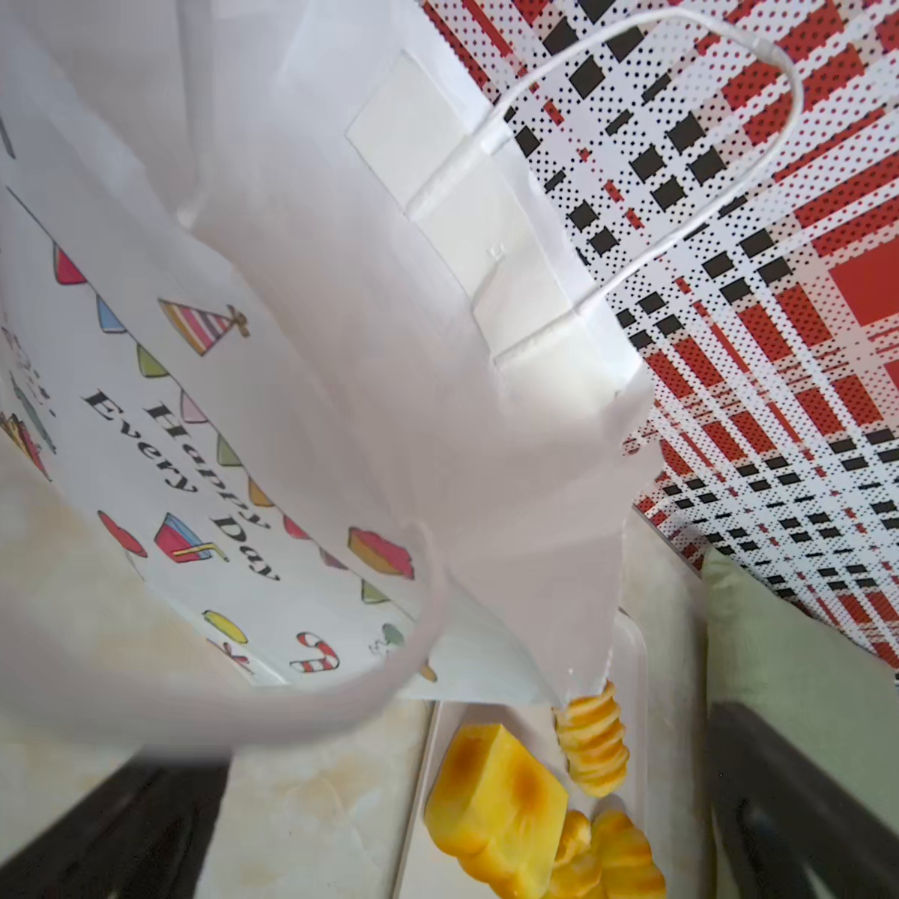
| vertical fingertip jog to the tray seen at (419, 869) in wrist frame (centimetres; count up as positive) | -31.9 |
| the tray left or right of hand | left |
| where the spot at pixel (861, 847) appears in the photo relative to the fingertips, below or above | below |
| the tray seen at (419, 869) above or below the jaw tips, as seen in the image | below |
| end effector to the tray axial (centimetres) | 12.6 |
